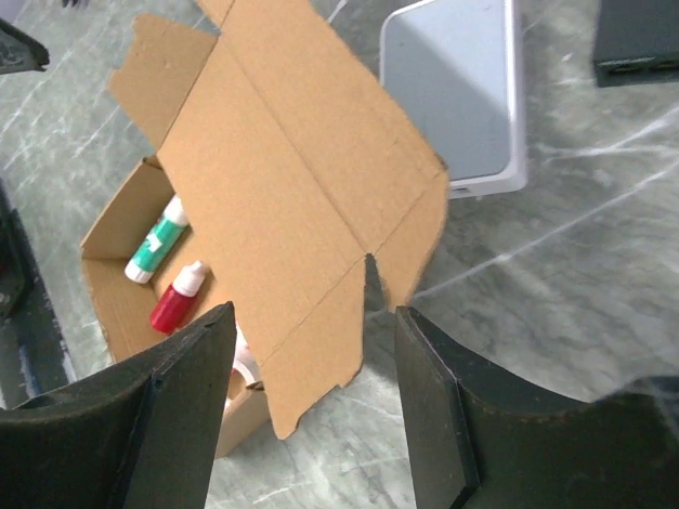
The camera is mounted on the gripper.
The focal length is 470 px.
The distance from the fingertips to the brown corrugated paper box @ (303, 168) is 9.4 cm.
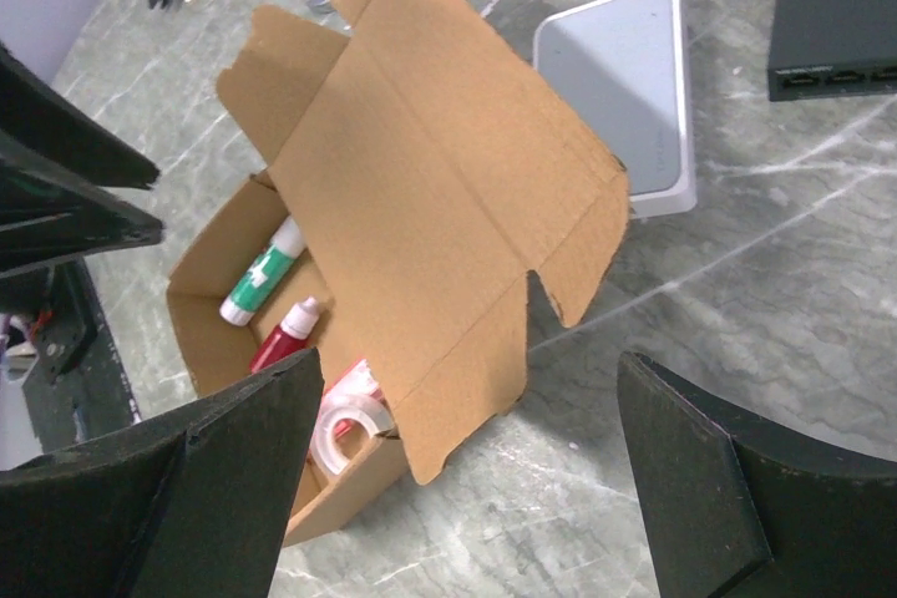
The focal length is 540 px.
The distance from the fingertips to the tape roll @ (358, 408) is 15.1 cm.
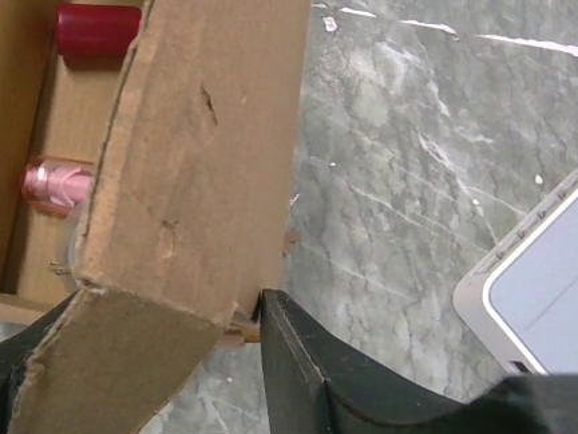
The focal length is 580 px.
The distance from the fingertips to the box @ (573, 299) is 18.2 cm.
